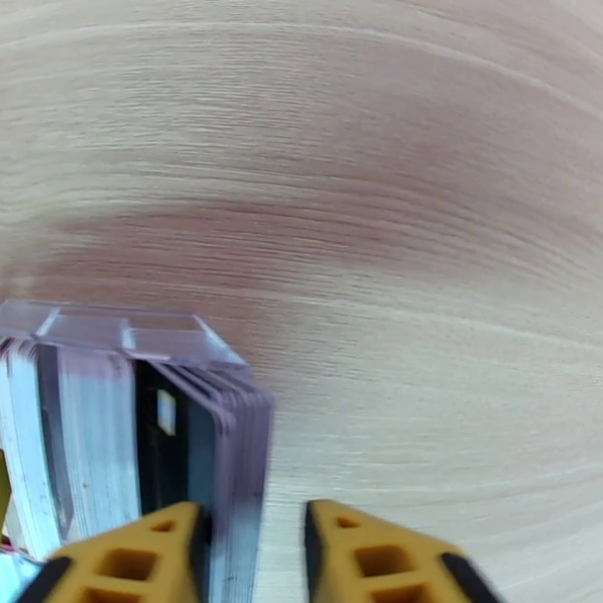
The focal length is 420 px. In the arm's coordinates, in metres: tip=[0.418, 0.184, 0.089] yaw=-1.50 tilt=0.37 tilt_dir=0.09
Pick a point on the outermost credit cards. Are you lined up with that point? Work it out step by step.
Outermost credit cards: pixel (187, 447)
Where the gripper would land: (260, 518)
Gap right in the picture ≈ -0.017 m
Gap up in the picture ≈ 0.014 m
Picture right, in the arm's axes = (cos(yaw), sin(yaw)) = (cos(-1.50), sin(-1.50)) = (0.071, -0.997)
Picture up, in the arm's axes = (-sin(yaw), cos(yaw)) = (0.997, 0.071)
Move = gap right × picture right + gap up × picture up = -0.017 × (0.071, -0.997) + 0.014 × (0.997, 0.071) = (0.013, 0.018) m
Target = tip + move = (0.418, 0.184) + (0.013, 0.018) = (0.431, 0.202) m
Distance to move = √(0.013² + 0.018²) = 0.022 m
Lined up (within 0.02 m)? 0.022 ≥ 0.02, so no
